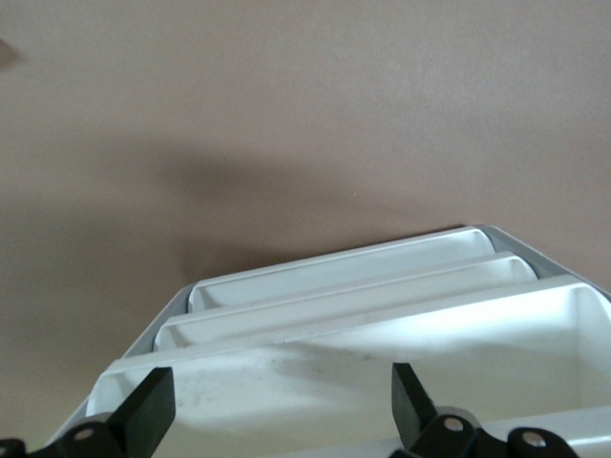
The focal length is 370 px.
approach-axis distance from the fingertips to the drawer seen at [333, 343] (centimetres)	2
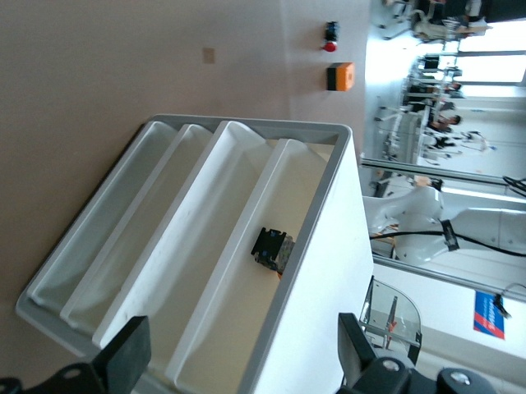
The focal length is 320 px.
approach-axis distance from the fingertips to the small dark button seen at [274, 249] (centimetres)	15
